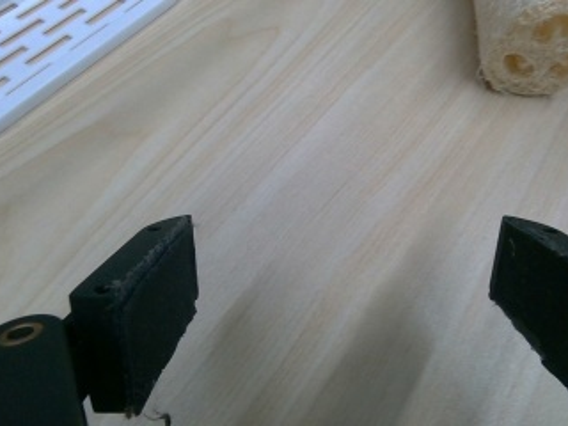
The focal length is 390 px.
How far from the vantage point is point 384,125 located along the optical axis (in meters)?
0.156

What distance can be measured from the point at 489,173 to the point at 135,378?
13.8 cm

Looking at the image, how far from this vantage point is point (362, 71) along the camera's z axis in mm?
169

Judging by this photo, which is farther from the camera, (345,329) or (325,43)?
(325,43)

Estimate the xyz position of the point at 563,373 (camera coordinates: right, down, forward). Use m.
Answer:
(0.054, 0.031, 0.070)

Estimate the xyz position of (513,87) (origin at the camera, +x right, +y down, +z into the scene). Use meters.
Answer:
(0.098, -0.054, 0.157)

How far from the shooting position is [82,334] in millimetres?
65

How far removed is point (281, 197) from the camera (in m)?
0.142

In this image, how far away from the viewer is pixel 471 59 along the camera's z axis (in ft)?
0.564

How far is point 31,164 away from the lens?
15.0 cm

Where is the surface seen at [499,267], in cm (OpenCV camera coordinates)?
(5.1, 1.3, 8.7)

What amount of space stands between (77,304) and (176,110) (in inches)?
4.40

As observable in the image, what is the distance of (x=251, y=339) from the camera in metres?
0.120

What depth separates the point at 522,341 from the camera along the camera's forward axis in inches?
4.61

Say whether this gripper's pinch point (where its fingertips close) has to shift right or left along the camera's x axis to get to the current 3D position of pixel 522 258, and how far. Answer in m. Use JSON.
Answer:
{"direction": "right", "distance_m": 0.035}

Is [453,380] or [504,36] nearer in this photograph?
[453,380]

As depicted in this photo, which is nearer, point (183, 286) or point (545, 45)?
point (183, 286)

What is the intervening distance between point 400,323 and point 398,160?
0.206 feet

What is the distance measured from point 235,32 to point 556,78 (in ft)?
0.462

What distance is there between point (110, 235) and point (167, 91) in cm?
6.6

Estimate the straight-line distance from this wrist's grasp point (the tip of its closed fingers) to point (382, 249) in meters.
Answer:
0.026

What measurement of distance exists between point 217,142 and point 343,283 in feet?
0.239

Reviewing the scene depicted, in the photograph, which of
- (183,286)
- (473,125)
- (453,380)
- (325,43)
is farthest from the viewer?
(325,43)

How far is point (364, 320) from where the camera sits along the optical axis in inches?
4.79

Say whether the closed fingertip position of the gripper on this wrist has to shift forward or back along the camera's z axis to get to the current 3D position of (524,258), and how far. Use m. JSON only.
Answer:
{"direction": "back", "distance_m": 0.033}

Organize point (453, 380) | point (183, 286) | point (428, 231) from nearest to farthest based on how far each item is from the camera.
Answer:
point (183, 286) → point (453, 380) → point (428, 231)

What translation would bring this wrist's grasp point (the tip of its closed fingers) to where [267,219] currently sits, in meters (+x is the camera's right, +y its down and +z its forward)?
(-0.023, -0.005, 0.025)
